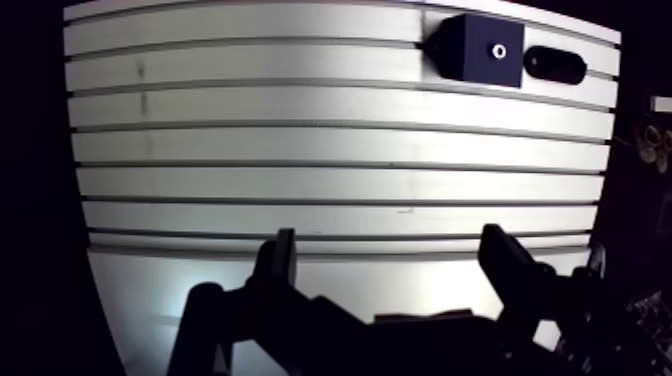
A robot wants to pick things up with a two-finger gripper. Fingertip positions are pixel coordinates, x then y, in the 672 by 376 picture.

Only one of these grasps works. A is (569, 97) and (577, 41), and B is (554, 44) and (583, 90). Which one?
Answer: A

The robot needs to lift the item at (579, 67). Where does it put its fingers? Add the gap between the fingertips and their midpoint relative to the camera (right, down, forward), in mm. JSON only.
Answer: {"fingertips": [[558, 91], [564, 41]], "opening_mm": 69, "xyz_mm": [319, -167, 418]}

